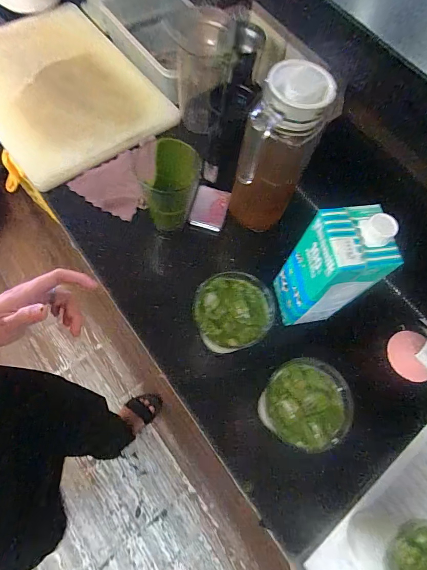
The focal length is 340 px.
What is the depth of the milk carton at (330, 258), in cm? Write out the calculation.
Edge pixels: (278, 306), (396, 221)
Physical size ≈ 18.7 cm
Size in the image = √((396 − 278)² + (306 − 221)²) = 145 px
Distance from the camera = focal length × physical size ÷ size in the image = 340 × 18.7 ÷ 145 = 43.8 cm
